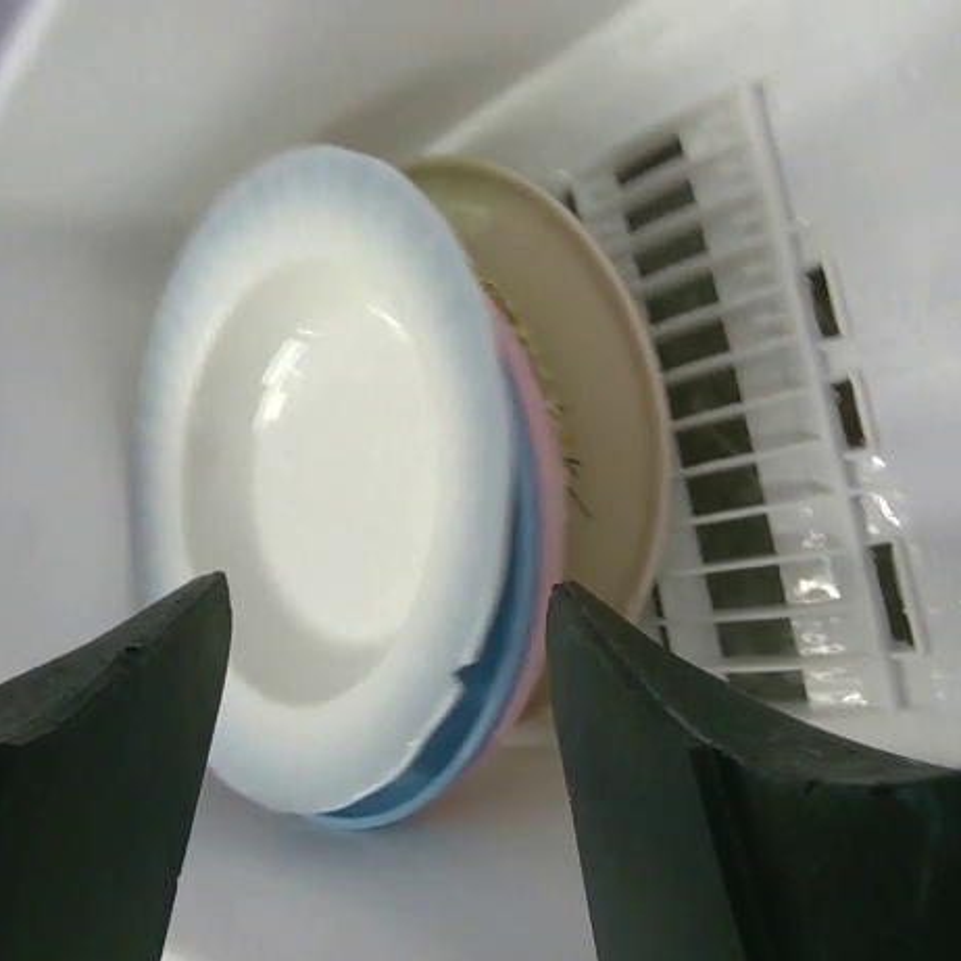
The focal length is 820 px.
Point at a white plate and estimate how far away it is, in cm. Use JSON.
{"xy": [324, 417], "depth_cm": 28.8}
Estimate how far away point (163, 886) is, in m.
0.112
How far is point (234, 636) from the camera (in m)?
0.301
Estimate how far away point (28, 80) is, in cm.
24.4
